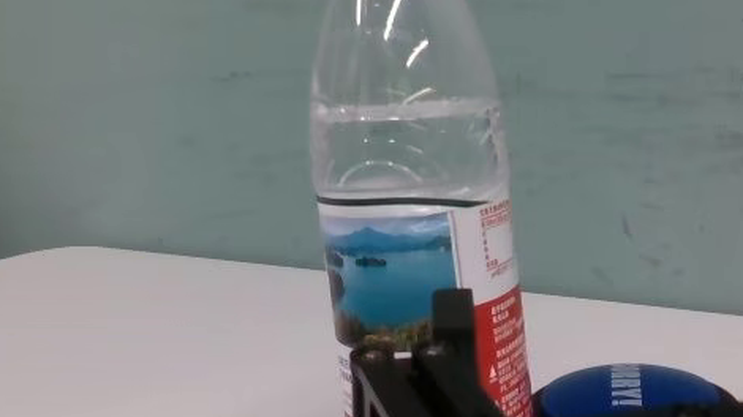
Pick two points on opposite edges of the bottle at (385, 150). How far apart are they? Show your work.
True span ≈ 6.0 cm
Opposite edges: (312, 157), (502, 139)
Apparent span = √((502 - 312)² + (157 - 139)²) = 191 px
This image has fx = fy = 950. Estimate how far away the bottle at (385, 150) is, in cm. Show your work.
Depth = focal length · true span / apparent span = 950 · 6.0 / 191 = 29.8 cm
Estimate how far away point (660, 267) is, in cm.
57.2
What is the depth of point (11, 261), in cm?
91.5
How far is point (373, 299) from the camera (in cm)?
28.7
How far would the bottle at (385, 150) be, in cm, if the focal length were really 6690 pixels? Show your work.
Depth = focal length · true span / apparent span = 6690 · 6.0 / 191 = 210.2 cm
